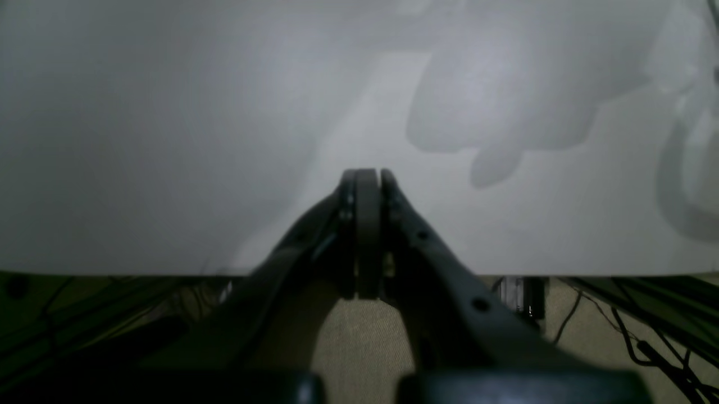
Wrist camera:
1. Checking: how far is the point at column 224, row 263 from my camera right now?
6.4 inches
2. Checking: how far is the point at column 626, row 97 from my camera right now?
5.6 inches
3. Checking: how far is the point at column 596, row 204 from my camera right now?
5.8 inches
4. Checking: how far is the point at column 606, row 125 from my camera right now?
5.7 inches
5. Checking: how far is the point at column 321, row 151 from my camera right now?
6.1 inches
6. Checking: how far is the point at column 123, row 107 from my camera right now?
6.4 inches
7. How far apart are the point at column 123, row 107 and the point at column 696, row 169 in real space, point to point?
11.5 inches
